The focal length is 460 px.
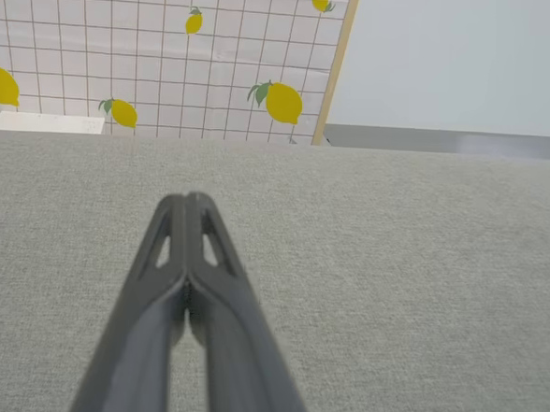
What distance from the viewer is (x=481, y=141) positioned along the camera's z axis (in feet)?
4.297

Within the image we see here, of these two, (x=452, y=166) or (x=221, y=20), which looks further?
(x=221, y=20)

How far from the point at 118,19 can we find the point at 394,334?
0.743 m

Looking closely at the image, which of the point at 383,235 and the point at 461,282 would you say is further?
the point at 383,235

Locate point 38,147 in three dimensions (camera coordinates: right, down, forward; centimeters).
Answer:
(-21.0, -5.3, 37.2)

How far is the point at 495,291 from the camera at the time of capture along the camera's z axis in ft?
1.089

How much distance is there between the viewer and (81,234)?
0.935 ft

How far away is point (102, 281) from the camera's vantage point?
25.8 centimetres

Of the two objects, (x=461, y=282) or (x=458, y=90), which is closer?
(x=461, y=282)

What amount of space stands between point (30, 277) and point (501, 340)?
10.88 inches

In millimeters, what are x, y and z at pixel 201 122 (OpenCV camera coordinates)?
(-153, -179, 945)

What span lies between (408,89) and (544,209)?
30.77 inches

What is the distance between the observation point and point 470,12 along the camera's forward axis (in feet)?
3.547

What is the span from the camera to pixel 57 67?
807 mm

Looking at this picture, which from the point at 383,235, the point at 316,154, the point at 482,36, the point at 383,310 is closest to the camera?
the point at 383,310

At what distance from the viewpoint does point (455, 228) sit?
387 mm

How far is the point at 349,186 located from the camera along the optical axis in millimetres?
414

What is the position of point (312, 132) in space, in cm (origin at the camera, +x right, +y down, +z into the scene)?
(7.8, -16.2, 101.3)

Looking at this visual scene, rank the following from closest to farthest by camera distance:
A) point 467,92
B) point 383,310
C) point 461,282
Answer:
point 383,310, point 461,282, point 467,92

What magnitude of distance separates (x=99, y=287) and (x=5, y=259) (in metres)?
0.065

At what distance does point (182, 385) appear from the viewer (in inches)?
8.71

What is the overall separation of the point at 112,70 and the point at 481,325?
2.511 feet

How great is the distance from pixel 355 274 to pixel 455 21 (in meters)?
0.960
